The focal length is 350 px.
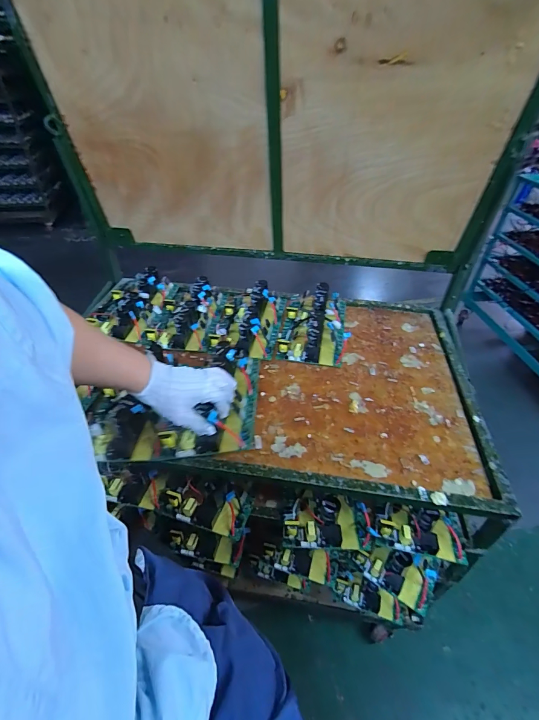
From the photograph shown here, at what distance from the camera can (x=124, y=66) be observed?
23.75 inches

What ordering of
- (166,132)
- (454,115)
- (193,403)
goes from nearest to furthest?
(193,403), (454,115), (166,132)

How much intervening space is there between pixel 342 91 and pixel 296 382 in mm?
506

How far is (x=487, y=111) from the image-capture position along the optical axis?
1.873 ft

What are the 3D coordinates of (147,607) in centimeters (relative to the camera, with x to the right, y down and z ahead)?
(-10.9, 22.1, 31.5)

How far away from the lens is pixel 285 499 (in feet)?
2.10

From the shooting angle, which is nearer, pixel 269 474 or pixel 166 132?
pixel 269 474

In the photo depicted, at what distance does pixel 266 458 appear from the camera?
56.1 cm

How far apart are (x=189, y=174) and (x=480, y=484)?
0.77 metres

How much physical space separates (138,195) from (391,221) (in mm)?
553

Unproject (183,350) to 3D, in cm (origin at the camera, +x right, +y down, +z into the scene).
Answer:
(-18.6, -2.2, 76.5)

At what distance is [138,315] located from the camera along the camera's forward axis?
821 mm

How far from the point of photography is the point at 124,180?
29.56 inches

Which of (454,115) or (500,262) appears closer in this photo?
(454,115)

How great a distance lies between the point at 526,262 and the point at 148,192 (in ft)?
5.31

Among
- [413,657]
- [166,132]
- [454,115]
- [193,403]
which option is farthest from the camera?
[413,657]

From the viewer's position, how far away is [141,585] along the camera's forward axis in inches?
13.01

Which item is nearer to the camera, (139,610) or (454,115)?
(139,610)

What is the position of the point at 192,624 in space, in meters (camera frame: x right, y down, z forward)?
(-0.069, 0.236, 0.316)

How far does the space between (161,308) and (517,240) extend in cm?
160.8

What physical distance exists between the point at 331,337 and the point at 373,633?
2.305ft

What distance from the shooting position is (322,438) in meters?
0.60

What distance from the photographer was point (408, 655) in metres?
0.85
